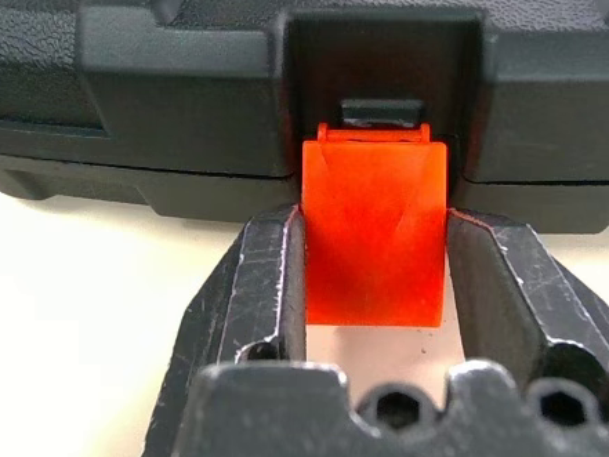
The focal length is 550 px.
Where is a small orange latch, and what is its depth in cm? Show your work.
Location: (376, 182)
Edge pixels: (374, 130), (374, 325)
Span in pixels = 325 - 130 = 195 px
Actual span ≈ 3.8 cm
Distance = focal length * actual span / span in pixels = 550 * 3.8 / 195 = 10.7 cm
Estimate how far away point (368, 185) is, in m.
0.103
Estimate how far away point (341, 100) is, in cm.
10.6
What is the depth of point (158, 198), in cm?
13.1
